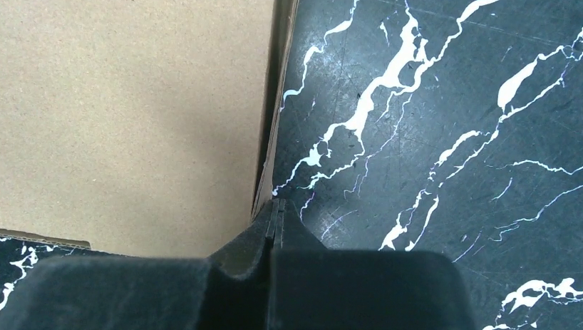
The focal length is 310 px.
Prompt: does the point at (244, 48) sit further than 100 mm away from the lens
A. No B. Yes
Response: B

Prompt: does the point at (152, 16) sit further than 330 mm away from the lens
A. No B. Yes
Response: A

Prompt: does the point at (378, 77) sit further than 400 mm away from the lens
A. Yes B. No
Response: B

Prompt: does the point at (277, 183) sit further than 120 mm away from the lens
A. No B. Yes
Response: B

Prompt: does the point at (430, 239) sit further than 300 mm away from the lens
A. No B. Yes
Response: A

